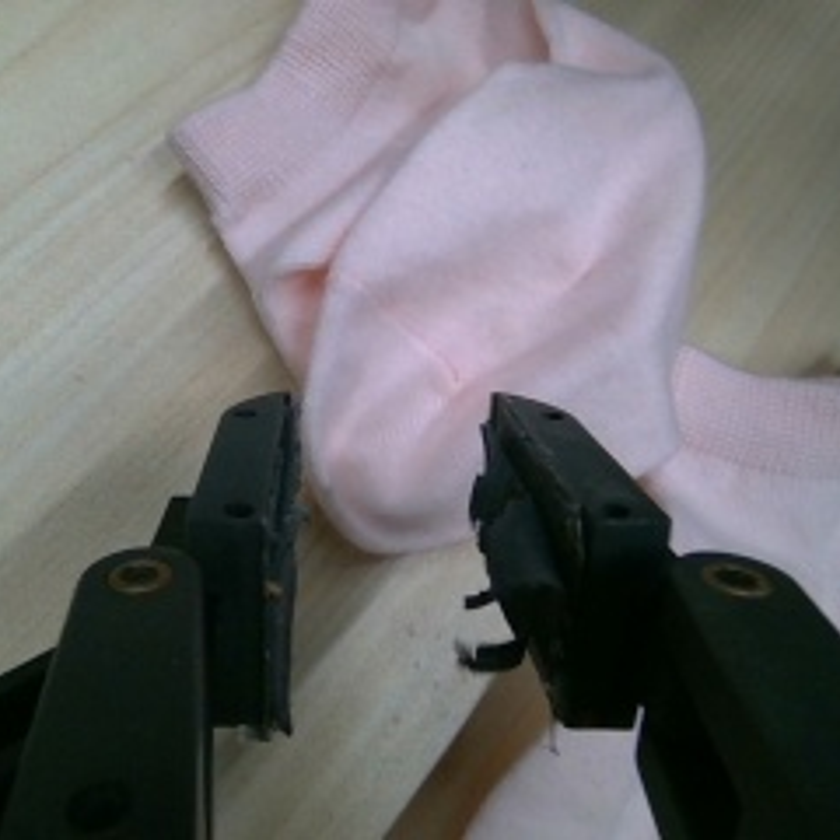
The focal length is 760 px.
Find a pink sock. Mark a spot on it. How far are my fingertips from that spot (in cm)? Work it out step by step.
Where the fingertips would meet: at (390, 470), depth ~ 11.4 cm
Pink sock: at (446, 169), depth ~ 12.2 cm
Forward = object depth - fingertip depth = 12.2 - 11.4 = 0.8 cm
Right of the fingertips ~ 1.0 cm
Down from the fingertips ~ -4.8 cm
Straight-line distance = sqrt(forward**2 + right**2 + down**2) = sqrt(0.8**2 + 1.0**2 + (-4.8)**2) = 5.0 cm
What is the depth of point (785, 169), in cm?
18.3
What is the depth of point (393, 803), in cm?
11.9
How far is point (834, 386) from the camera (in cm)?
15.0
